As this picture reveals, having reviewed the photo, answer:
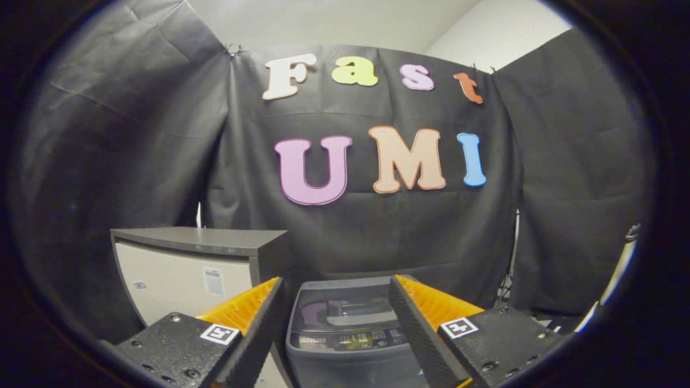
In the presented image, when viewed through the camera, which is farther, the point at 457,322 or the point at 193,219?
the point at 193,219

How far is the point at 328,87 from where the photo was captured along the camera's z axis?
0.865 meters

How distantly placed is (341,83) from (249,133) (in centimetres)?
49.8

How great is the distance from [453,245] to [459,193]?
263 mm

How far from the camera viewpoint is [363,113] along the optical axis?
85.5cm

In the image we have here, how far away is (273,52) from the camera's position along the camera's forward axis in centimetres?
86.3

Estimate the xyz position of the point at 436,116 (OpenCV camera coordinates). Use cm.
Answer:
(44.4, -42.6, 89.6)

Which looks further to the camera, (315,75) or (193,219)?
(315,75)

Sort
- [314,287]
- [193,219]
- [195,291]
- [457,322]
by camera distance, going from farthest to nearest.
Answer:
[193,219] > [314,287] > [195,291] > [457,322]

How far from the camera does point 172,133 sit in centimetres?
57.0

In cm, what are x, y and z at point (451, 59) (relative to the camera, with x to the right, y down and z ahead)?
(91.5, -130.0, 128.3)

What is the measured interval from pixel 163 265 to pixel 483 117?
1502 mm

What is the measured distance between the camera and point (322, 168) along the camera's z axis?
32.40 inches

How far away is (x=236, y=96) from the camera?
791 millimetres

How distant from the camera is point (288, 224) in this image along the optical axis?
2.629 ft

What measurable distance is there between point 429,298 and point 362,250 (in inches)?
28.67

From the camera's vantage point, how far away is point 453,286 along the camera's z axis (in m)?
0.811

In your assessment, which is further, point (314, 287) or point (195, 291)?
point (314, 287)

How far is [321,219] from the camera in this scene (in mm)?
810

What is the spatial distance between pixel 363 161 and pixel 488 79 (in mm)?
1208

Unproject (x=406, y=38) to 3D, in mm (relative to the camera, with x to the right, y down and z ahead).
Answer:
(584, -1621, 1374)

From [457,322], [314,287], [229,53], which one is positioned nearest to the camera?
[457,322]

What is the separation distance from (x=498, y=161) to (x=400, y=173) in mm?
602
